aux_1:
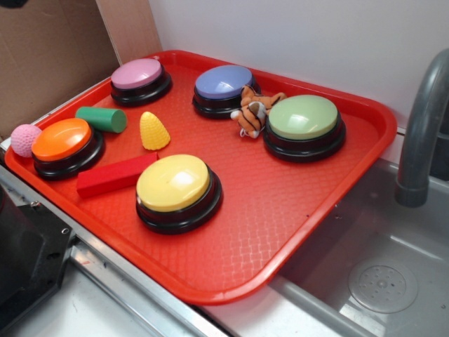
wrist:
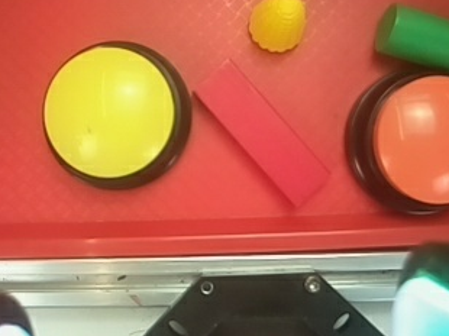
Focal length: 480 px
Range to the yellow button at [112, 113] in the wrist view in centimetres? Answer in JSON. {"result_cm": 25.6}
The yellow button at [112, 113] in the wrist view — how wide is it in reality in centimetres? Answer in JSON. {"result_cm": 8.1}
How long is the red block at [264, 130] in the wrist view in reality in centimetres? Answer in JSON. {"result_cm": 9.1}
